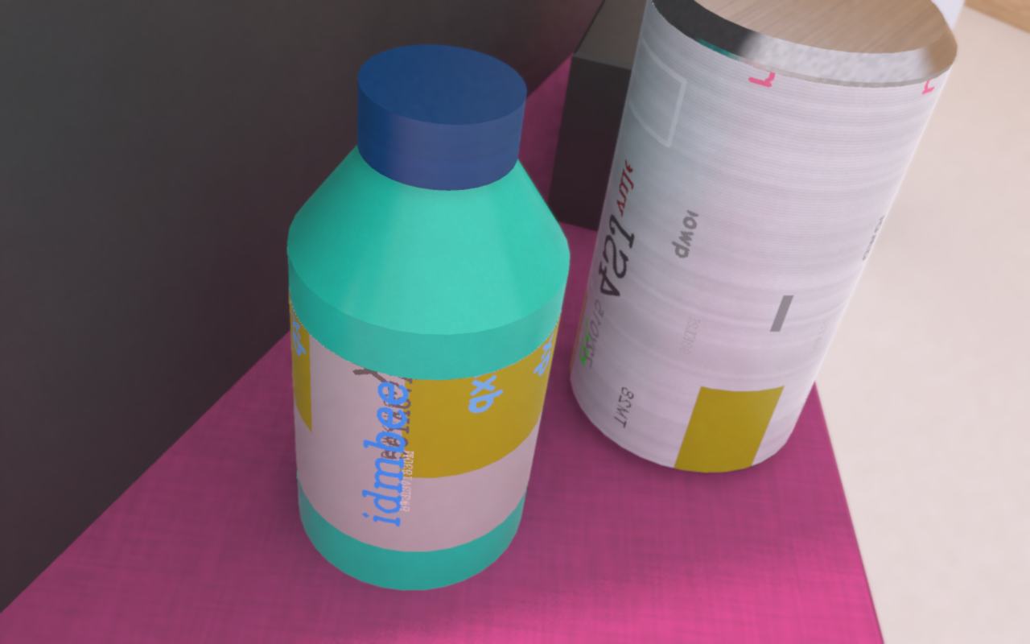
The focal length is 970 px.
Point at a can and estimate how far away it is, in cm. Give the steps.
Pixel: (745, 214)
Endpoints: (606, 194), (872, 250)
Size in the image = sqrt((872 - 606)**2 + (250 - 194)**2) = 272 px
True size ~ 6.3 cm
Depth = focal length * true size / size in the image = 970 * 6.3 / 272 = 22.5 cm
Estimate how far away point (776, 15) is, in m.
0.195
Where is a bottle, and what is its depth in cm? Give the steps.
Pixel: (423, 324)
Endpoints: (290, 321), (560, 312)
Size in the image = sqrt((560 - 290)**2 + (321 - 312)**2) = 270 px
True size ~ 5.3 cm
Depth = focal length * true size / size in the image = 970 * 5.3 / 270 = 19.0 cm
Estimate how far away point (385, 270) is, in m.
0.173
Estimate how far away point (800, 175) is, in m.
0.198
